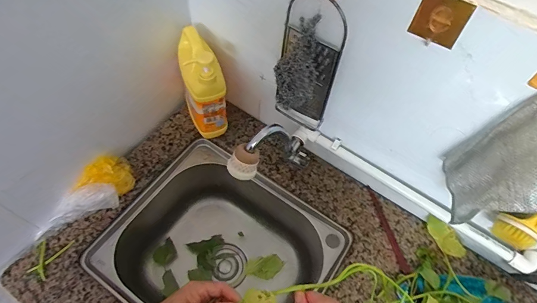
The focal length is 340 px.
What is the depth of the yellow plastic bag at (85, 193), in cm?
64.8
